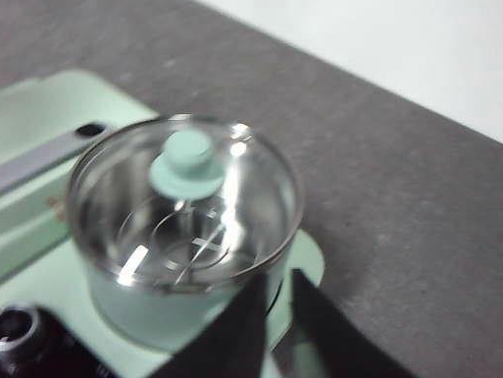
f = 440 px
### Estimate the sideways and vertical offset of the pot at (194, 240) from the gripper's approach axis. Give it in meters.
Left 0.067 m, down 0.101 m

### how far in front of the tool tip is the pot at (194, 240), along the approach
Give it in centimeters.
20.8 cm

